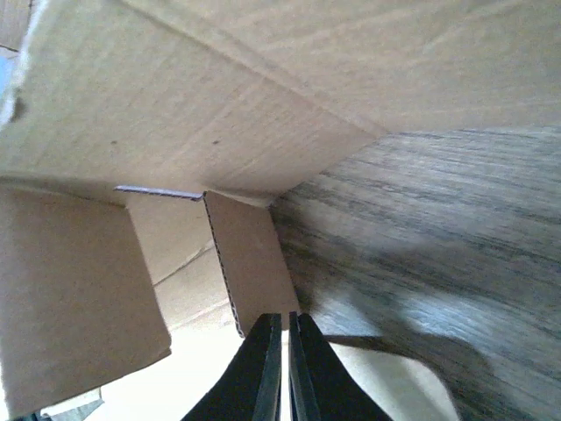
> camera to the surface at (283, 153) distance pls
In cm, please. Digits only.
10.1
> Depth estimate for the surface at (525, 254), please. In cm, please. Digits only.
8.2
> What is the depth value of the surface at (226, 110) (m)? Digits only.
0.075
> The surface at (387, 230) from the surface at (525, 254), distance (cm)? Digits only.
3.5
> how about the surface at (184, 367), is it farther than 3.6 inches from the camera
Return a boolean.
True
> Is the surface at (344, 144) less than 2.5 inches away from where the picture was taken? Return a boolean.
False
